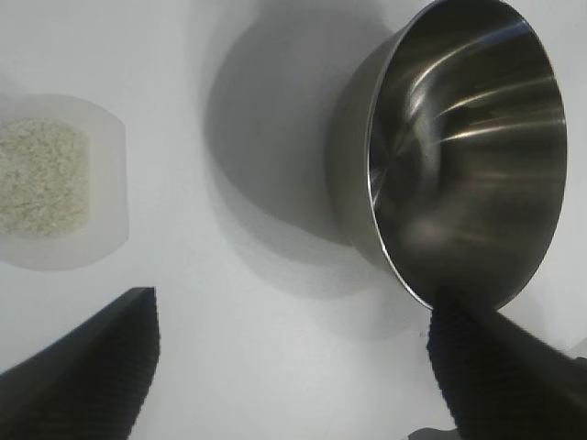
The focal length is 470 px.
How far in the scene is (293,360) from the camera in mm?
369

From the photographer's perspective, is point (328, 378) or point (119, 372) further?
point (328, 378)

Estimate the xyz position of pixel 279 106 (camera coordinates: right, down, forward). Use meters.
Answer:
(-0.015, -0.074, 0.345)

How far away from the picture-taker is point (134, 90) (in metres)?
0.29

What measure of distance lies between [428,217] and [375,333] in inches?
4.46

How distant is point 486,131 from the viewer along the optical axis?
357mm

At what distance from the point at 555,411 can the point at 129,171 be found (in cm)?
26.9

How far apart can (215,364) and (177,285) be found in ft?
0.21

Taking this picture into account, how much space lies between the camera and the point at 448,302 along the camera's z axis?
111mm

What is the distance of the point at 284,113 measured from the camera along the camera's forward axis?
34.7 cm

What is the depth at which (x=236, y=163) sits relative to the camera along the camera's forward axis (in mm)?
331

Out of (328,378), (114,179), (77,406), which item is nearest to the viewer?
(77,406)

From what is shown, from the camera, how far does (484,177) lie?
0.36m

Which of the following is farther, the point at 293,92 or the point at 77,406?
the point at 293,92

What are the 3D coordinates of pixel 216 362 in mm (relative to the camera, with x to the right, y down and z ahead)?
(-58, 109, 335)

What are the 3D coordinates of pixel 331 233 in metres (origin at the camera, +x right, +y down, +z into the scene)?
(0.026, 0.020, 0.377)

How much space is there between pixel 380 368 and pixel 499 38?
0.28 m

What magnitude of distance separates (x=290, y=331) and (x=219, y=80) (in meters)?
0.19

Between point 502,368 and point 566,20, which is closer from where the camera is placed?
point 502,368

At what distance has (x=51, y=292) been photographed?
10.77 inches

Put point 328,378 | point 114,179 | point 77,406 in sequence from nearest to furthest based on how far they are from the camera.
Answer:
point 77,406 → point 114,179 → point 328,378

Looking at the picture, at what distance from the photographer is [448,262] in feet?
1.16
